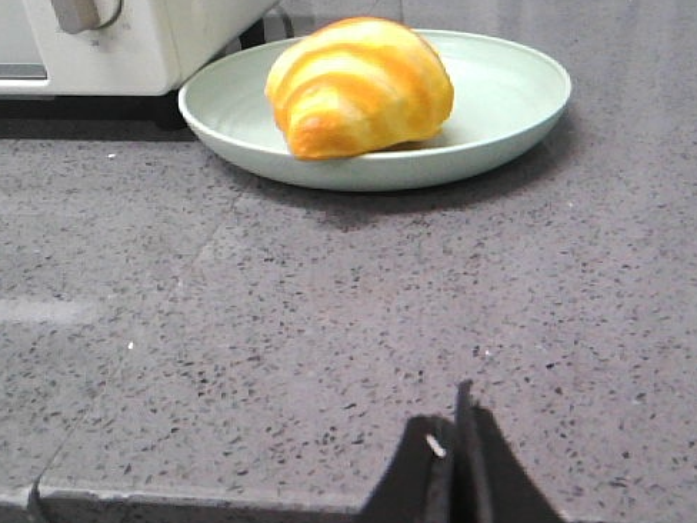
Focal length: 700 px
Question: I'm trying to aim at the bread at (362, 87) — tell me the sideways and up/down shift. Measure in mm.
Answer: 34mm left, 42mm up

Question: Determine the left-right offset of the plate at (510, 87) from the fingertips. Measure in mm.
Answer: 36mm right

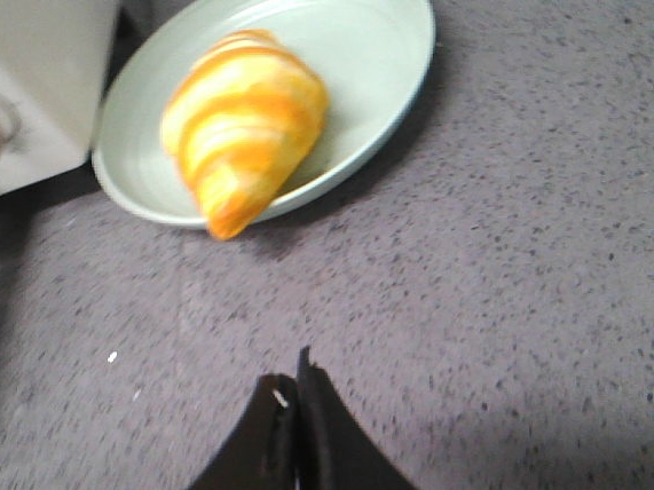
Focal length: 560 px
Question: I'm trying to aim at the bread at (245, 115) — tell me the sideways and up/down shift. Measure in mm.
Answer: 21mm left, 44mm up

Question: Determine the left-right offset of the plate at (368, 46) from the fingertips. Measure in mm.
Answer: 42mm right

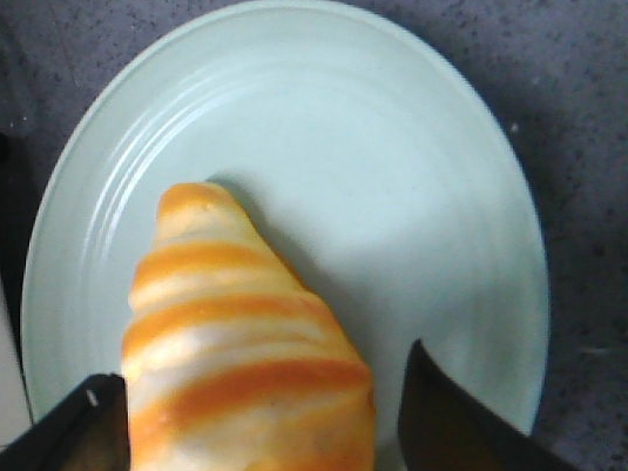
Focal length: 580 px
Question: I'm trying to aim at the plate at (363, 155) — tell me the sideways and up/down shift. Measure in mm.
Answer: 34mm right, 35mm up

Question: Determine the left-right offset of the bread at (250, 411) from the fingertips. Measure in mm.
Answer: 3mm left

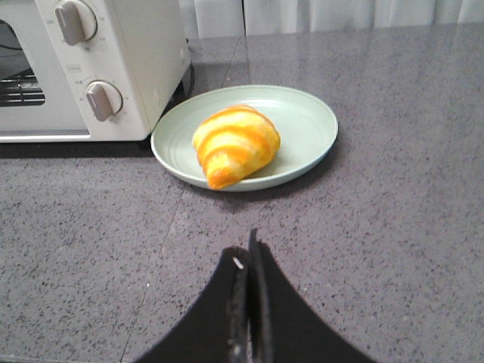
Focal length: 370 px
Question: Determine the left-right offset of the plate at (305, 121) from the fingertips. Measure in mm.
Answer: 69mm right

